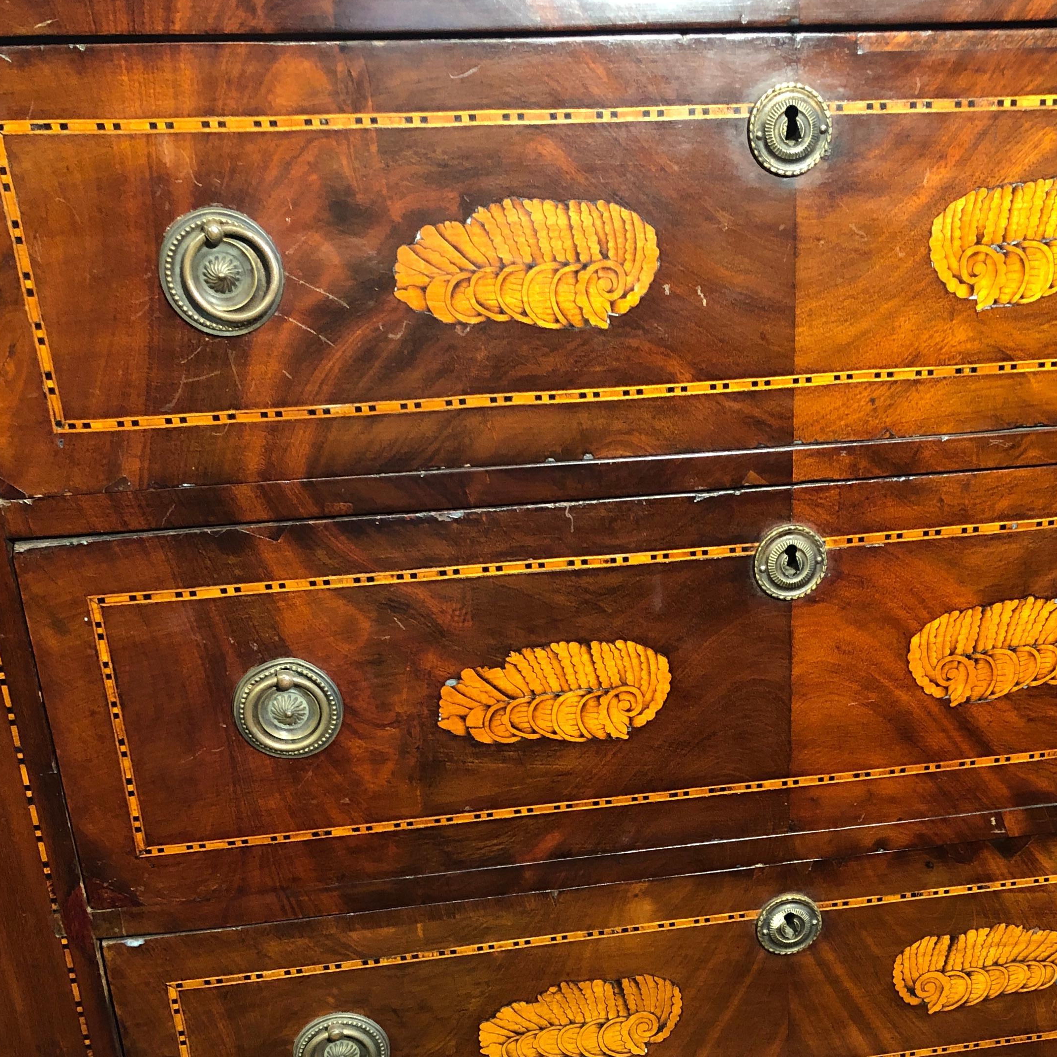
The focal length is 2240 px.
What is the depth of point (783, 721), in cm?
142.5
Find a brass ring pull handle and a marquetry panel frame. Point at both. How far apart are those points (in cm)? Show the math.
Brass ring pull handle: pixel (219, 271), depth ≈ 124.2 cm
Marquetry panel frame: pixel (692, 557), depth ≈ 136.7 cm
Gap in the image plane ≈ 29.6 cm
Depth gap = 136.7 − 124.2 = 12.5 cm
Total distance = √(gap in the image plane² + depth gap²) = √(29.6² + 12.5²) = 32.1 cm
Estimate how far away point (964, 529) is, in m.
1.397
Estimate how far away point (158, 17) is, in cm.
119.4
